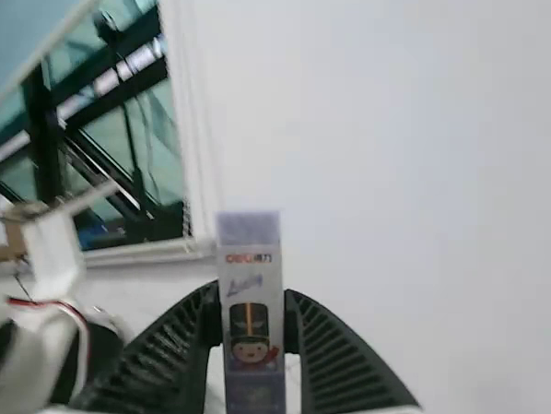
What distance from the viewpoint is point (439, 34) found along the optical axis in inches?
17.40

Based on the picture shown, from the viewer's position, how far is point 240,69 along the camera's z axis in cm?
61.9

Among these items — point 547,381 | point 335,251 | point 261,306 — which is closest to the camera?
point 261,306

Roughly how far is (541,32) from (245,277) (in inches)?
15.93

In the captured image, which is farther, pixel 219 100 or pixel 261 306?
pixel 219 100

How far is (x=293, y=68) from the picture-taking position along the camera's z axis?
56.7 cm

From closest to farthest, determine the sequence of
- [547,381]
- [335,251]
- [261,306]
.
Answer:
[261,306]
[547,381]
[335,251]

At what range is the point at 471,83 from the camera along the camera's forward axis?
429mm

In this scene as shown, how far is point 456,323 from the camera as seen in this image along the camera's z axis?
437mm

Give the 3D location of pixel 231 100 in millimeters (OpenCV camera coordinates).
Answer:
(-66, -161, 629)

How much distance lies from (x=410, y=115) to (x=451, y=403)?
319 millimetres

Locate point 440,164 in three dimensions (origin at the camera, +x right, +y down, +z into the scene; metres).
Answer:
(0.183, -0.047, 0.459)

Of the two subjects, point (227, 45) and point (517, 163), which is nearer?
point (517, 163)

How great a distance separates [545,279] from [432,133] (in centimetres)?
18.5

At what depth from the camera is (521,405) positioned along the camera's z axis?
39.9cm

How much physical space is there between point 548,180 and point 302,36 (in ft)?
1.116

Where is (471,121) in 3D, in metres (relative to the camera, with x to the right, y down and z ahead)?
(0.204, -0.089, 0.433)

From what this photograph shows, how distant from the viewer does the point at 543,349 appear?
1.261ft

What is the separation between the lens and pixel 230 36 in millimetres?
628

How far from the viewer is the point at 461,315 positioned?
17.08 inches

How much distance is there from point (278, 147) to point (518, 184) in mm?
303

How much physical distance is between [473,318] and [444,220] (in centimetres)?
10.5
